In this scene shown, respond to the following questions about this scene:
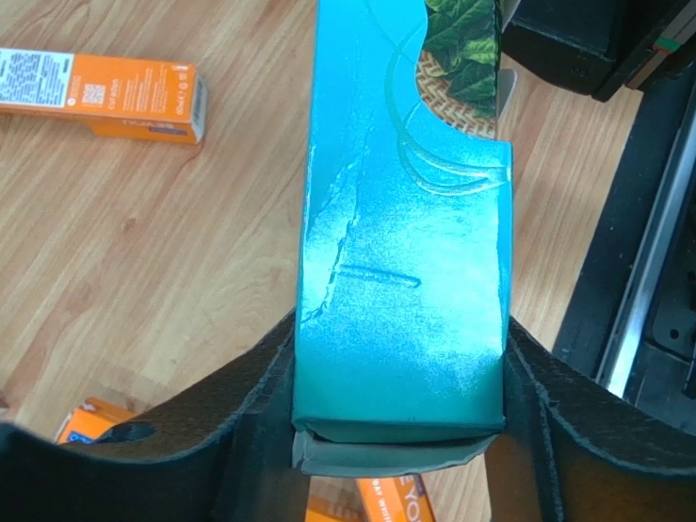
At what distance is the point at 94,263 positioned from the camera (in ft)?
1.204

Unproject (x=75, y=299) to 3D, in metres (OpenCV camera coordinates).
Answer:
(-0.153, 0.021, 0.362)

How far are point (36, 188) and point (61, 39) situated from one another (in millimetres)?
102

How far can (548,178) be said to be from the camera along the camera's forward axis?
39.1 cm

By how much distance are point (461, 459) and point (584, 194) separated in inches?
12.24

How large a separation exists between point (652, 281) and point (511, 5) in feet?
0.947

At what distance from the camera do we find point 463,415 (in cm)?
10.9

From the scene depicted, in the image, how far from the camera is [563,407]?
0.275 ft

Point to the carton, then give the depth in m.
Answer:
[404,181], 0.119 m

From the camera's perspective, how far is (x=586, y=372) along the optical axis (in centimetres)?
36.3

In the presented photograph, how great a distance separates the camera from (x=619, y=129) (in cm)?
40.2

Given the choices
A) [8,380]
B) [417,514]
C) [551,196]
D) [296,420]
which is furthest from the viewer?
[551,196]

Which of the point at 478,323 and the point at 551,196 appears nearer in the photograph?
the point at 478,323

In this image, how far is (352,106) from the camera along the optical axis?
12.2 centimetres

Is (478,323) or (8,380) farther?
(8,380)

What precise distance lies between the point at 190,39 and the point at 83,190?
0.393ft

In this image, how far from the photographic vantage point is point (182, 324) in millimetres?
360

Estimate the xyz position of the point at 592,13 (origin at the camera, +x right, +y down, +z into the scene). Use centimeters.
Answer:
(7.3, -7.4, 17.4)
